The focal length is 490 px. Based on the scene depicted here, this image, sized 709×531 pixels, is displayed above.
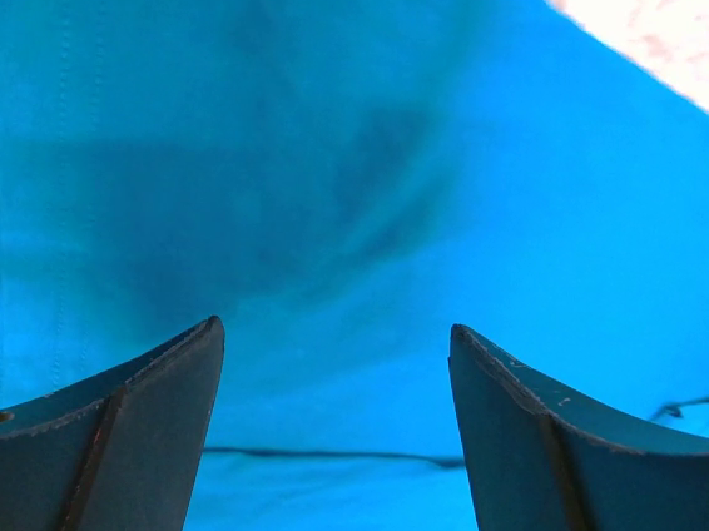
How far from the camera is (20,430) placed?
2.58 inches

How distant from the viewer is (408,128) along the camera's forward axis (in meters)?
0.155

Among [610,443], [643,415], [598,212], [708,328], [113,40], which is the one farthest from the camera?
[643,415]

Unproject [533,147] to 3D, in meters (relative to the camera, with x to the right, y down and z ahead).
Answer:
(0.064, -0.043, 0.177)

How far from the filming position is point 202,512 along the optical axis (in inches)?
8.33

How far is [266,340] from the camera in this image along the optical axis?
17.6cm

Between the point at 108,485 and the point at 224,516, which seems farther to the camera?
the point at 224,516

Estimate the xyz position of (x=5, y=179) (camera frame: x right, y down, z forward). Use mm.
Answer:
(-86, -21, 120)

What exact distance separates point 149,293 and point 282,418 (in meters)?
0.081

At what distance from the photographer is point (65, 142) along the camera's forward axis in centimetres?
12.0

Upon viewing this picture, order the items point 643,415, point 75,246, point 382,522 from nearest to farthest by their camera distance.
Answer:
1. point 75,246
2. point 382,522
3. point 643,415

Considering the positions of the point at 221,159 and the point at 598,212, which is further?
the point at 598,212

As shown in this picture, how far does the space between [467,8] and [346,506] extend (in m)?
0.231

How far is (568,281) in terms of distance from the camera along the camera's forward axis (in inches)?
8.86

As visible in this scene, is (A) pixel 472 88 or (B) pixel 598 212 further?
(B) pixel 598 212

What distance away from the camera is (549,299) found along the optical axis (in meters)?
0.227

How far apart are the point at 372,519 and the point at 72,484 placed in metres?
0.229

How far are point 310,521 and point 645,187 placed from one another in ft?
0.736

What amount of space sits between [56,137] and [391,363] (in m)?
0.145

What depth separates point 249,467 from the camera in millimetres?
206

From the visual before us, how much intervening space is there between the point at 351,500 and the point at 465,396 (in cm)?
15.1

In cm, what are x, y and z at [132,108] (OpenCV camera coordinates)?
(-5.6, -3.9, 12.3)

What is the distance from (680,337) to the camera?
0.300m
